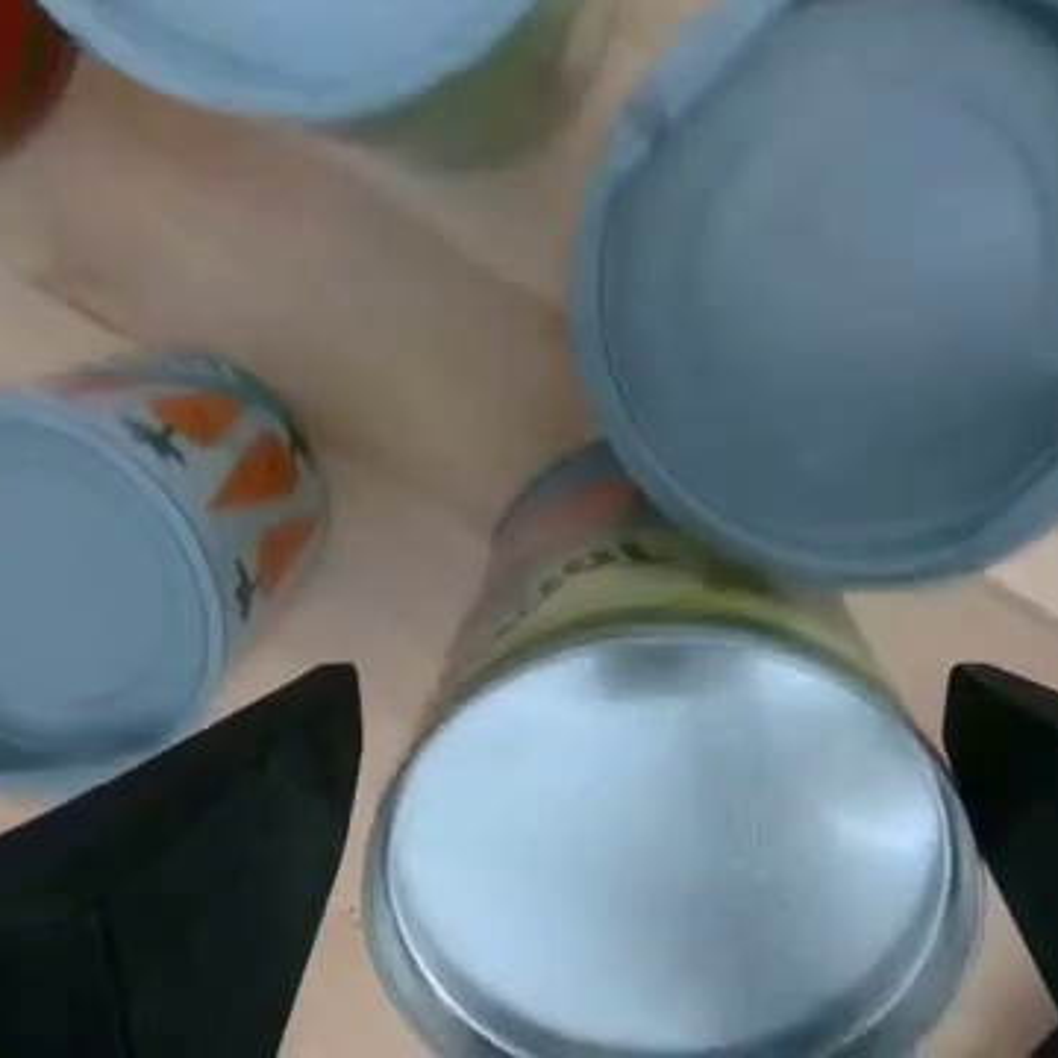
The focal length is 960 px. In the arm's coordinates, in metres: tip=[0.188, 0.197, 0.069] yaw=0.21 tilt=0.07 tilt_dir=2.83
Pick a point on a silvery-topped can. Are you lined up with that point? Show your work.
Silvery-topped can: pixel (659, 839)
Going straight down, the gripper lands at: (669, 698)
Offset right in the picture ≈ -0.001 m
Offset up in the picture ≈ -0.005 m
Picture right, in the arm's axes = (cos(yaw), sin(yaw)) = (cos(0.21), sin(0.21)) = (0.978, 0.208)
Picture up, in the arm's axes = (-sin(yaw), cos(yaw)) = (-0.208, 0.978)
Move = offset right × picture right + offset up × picture up = -0.001 × (0.978, 0.208) + (-0.005) × (-0.208, 0.978) = (0.000, -0.005) m
New position = tip + move = (0.188, 0.197) + (0.000, -0.005) = (0.188, 0.192) m
Distance to move = √(0.000² + (-0.005)²) = 0.005 m
Lined up (within 0.02 m)? 0.005 < 0.02, so yes
